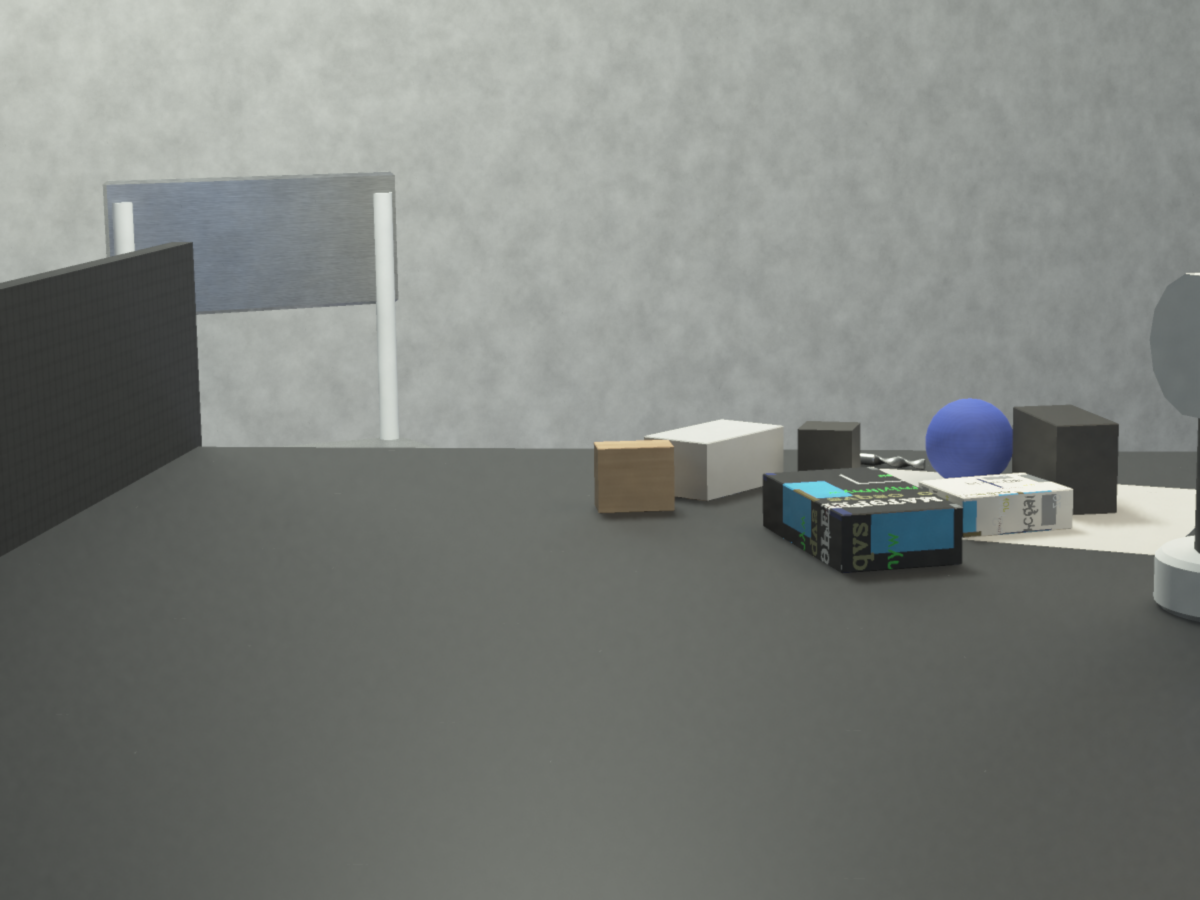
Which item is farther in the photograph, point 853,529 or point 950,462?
point 950,462

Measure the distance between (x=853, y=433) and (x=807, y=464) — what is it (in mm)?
45

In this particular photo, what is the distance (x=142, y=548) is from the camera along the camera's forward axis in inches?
61.20

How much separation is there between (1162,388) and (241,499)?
754mm

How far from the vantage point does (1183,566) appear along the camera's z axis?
130.4cm

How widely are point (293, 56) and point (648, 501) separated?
2514mm

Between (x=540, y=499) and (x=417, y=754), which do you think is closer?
(x=417, y=754)

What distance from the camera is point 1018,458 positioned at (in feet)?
5.56

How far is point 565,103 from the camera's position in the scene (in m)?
4.23

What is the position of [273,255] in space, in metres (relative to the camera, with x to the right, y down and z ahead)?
(-0.464, -0.276, 3.093)

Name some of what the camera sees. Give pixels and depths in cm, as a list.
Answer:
- box [1069,453]: 161.2 cm
- ball [969,440]: 170.3 cm

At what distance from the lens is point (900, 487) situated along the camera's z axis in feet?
5.01

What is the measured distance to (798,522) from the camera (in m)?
1.52

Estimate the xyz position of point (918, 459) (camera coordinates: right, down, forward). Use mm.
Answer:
(274, 8, 1871)

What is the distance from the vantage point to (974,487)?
157.8 centimetres

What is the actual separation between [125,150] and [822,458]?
2407 mm

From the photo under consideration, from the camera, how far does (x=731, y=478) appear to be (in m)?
1.72
